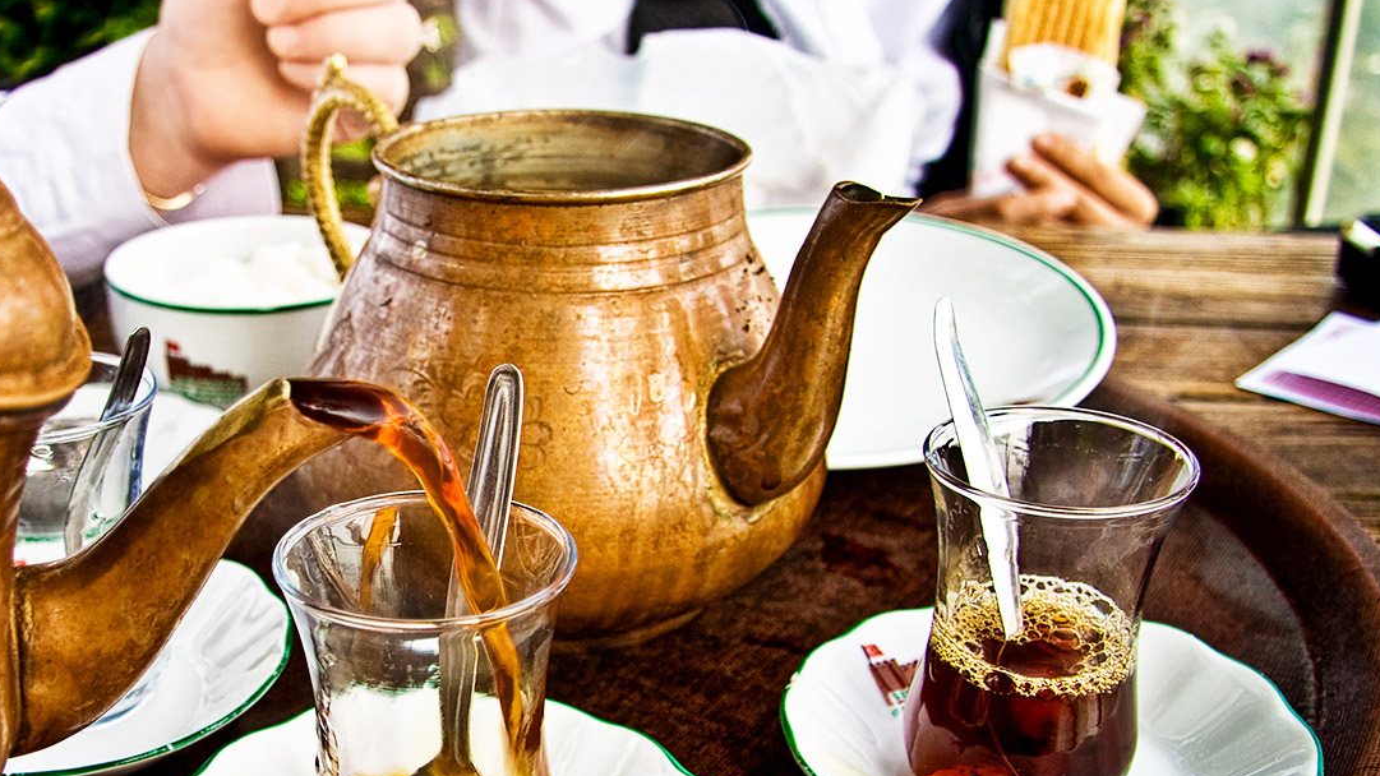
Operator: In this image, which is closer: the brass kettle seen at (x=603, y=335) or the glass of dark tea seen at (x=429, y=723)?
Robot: Should be the glass of dark tea.
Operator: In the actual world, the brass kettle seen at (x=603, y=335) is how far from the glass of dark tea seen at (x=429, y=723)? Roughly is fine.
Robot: Just about 11 cm.
